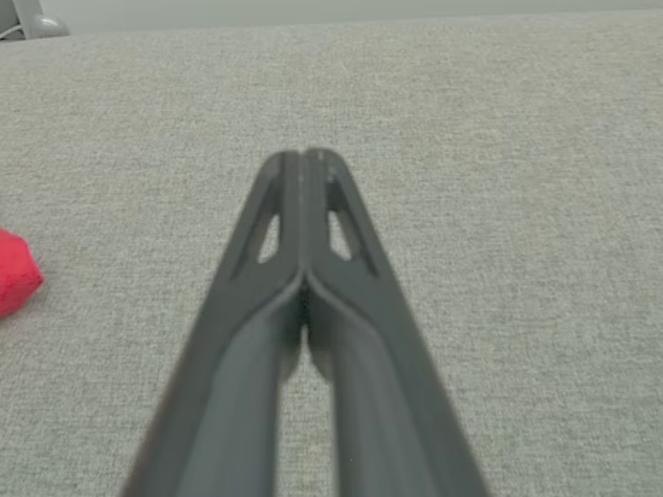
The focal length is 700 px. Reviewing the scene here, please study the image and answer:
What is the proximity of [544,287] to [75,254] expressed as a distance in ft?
0.636

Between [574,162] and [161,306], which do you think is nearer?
[161,306]

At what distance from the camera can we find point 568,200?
310mm

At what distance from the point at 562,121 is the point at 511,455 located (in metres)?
0.179

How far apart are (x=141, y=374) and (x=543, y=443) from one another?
14.0cm

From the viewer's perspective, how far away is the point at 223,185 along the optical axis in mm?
324

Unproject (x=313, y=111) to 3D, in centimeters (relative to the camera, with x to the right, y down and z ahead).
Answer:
(-1.0, -7.2, 36.2)

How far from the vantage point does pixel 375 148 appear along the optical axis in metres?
0.339

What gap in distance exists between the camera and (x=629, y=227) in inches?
11.71

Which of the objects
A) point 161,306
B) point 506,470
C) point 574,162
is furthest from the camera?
point 574,162

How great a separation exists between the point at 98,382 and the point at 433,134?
192mm

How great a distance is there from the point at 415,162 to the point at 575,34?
0.170m

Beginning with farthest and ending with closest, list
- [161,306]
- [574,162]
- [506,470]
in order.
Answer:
[574,162], [161,306], [506,470]

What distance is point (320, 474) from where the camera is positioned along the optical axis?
0.237 m

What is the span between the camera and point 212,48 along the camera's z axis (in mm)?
425

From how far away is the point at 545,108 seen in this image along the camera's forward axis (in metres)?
0.357

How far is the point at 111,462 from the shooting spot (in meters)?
0.239

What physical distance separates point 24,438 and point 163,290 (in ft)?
0.240

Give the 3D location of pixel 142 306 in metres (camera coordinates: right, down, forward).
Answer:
(-0.076, 0.023, 0.280)

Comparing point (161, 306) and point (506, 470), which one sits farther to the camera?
point (161, 306)

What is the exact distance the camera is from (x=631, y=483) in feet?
0.768

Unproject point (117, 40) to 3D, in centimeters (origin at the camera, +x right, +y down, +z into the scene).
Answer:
(-14.7, -14.1, 44.9)
